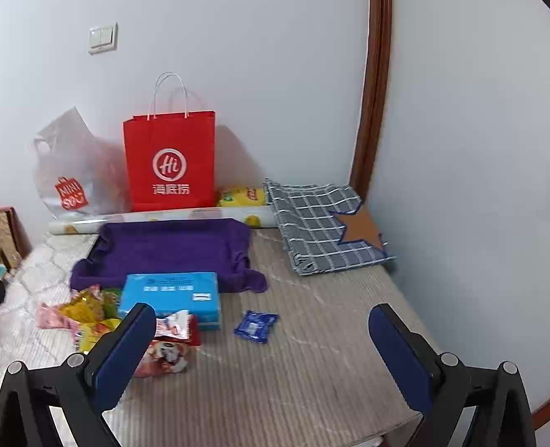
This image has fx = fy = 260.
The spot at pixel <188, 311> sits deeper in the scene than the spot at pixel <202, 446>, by 12.8 cm.
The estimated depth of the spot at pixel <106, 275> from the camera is 42.4 cm.
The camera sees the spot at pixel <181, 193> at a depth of 61.1 cm.
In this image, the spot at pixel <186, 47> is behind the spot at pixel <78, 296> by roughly 24.6 cm.
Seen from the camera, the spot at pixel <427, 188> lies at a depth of 54.7 cm.
